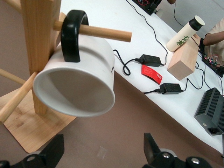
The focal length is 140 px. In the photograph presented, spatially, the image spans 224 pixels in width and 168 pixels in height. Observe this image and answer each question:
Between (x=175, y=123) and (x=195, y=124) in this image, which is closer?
(x=175, y=123)

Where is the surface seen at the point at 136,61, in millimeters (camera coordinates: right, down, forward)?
(112, -113, 649)

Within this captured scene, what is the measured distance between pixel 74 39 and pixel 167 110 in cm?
55.8

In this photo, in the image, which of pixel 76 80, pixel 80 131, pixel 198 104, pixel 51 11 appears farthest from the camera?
pixel 198 104

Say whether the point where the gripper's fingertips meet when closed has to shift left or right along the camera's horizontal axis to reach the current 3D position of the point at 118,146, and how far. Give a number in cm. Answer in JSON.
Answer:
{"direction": "right", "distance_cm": 2.8}

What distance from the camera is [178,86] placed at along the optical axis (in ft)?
2.150

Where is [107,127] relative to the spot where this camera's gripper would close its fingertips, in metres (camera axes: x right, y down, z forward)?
(-0.007, 0.070, 0.266)

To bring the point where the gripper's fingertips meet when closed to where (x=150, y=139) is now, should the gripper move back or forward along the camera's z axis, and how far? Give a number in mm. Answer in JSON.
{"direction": "back", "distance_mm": 32}

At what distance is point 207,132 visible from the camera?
0.632 m

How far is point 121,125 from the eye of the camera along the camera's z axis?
0.453 m

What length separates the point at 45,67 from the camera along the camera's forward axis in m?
0.141

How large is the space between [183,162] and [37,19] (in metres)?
0.171

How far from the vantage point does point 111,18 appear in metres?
0.724

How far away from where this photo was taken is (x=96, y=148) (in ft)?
1.273

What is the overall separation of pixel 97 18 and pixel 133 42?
21.9cm

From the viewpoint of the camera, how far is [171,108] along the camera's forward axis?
0.604 meters

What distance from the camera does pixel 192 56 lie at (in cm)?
72.0

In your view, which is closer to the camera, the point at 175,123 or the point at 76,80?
the point at 76,80

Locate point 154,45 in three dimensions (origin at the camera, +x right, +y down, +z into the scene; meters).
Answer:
(0.240, -0.233, 0.784)

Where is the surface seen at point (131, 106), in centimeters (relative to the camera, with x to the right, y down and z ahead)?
(7.0, 7.7, 50.8)

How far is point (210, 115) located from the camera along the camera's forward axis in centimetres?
60.6

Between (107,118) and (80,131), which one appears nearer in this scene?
(80,131)

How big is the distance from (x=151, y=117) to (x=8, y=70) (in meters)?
0.494

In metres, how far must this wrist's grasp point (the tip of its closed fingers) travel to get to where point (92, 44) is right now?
0.113

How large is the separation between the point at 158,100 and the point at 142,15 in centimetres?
60.8

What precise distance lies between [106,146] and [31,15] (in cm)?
37.7

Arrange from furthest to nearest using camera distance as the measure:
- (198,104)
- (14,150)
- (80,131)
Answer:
(198,104) → (80,131) → (14,150)
